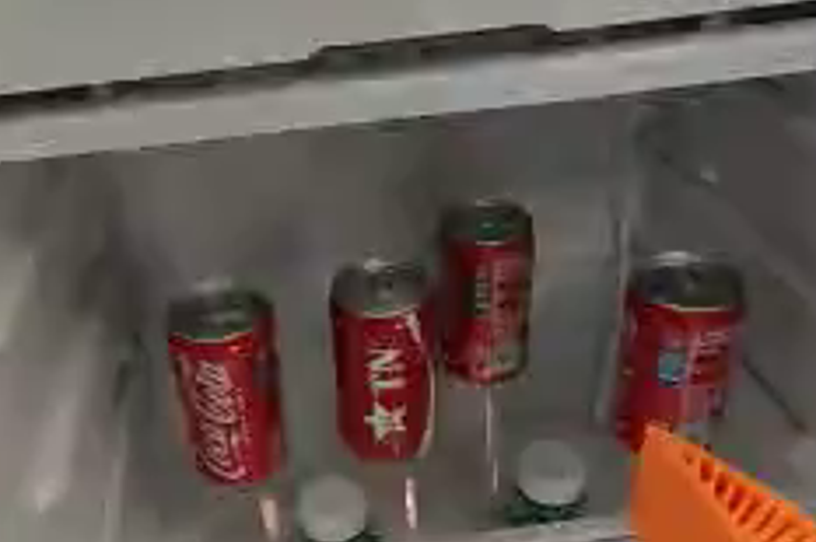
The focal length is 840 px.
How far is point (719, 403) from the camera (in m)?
0.44
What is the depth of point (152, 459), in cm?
53.3
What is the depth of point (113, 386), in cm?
51.2
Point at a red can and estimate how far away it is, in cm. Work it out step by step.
Pixel: (376, 305)
Edges: (377, 260), (387, 459)
Size in the image = √((387 - 377)² + (459 - 260)²) = 199 px
Physical size ≈ 11.1 cm
Depth = focal length × physical size / size in the image = 840 × 11.1 / 199 = 46.9 cm
